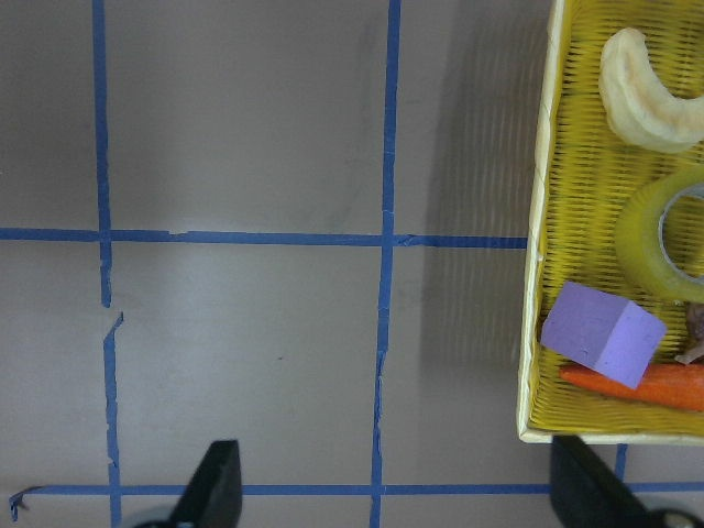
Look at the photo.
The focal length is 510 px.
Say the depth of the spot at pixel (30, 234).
43.5 centimeters

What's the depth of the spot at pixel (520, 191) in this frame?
44.8 centimeters

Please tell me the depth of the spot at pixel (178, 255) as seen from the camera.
44.2 centimeters

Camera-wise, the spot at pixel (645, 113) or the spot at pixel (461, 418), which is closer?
the spot at pixel (645, 113)

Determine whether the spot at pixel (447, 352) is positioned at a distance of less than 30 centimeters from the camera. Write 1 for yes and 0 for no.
0

